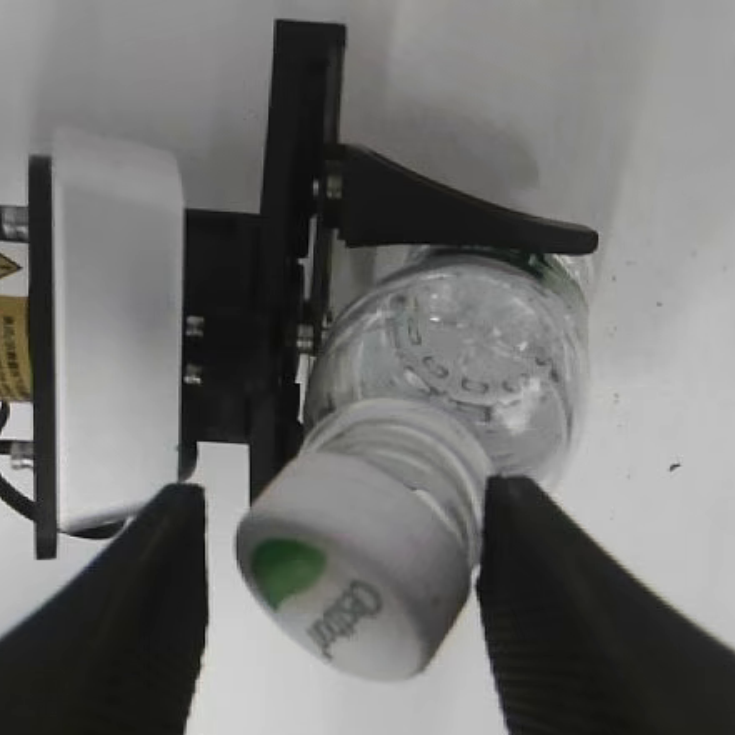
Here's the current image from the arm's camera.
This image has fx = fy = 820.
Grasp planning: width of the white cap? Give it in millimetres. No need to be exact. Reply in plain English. 31 mm
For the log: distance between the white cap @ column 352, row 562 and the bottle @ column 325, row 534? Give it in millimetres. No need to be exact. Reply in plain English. Just about 5 mm.
